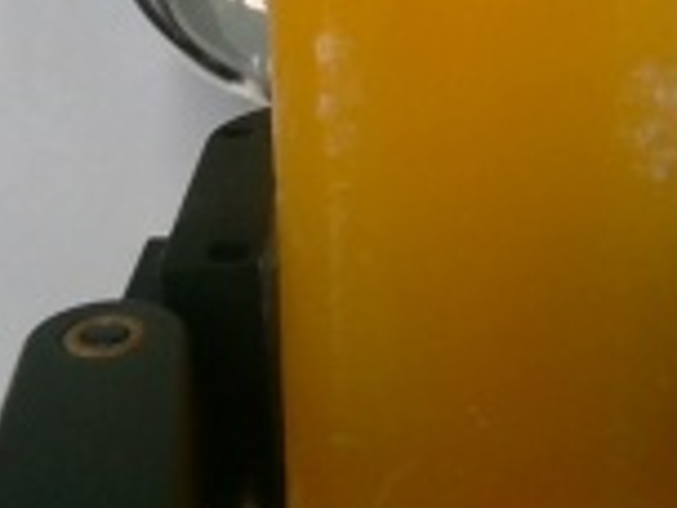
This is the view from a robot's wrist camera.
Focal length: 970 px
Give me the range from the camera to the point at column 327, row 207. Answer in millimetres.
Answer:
The camera is 74 mm from the point at column 327, row 207.
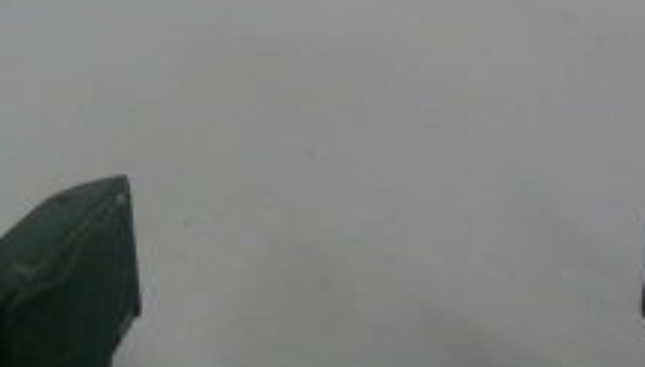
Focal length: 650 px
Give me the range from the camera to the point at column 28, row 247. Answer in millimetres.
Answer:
The camera is 75 mm from the point at column 28, row 247.
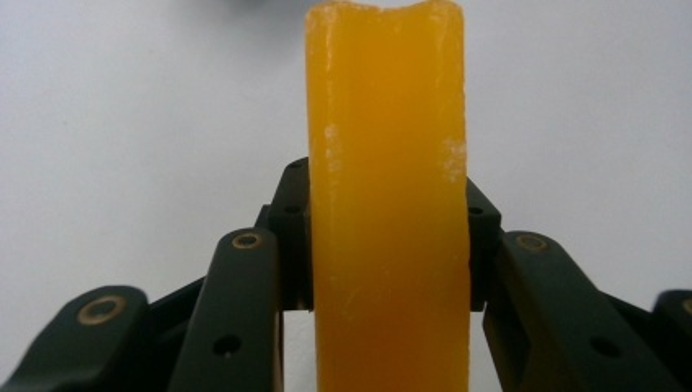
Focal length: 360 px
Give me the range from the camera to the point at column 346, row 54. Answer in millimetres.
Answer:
The camera is 72 mm from the point at column 346, row 54.
